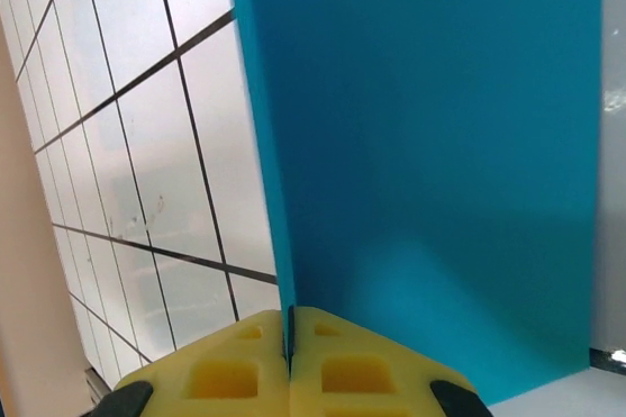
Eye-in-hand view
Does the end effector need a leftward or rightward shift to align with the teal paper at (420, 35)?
right
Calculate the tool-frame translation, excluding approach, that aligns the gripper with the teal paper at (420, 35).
1.1 inches right, 2.2 inches up
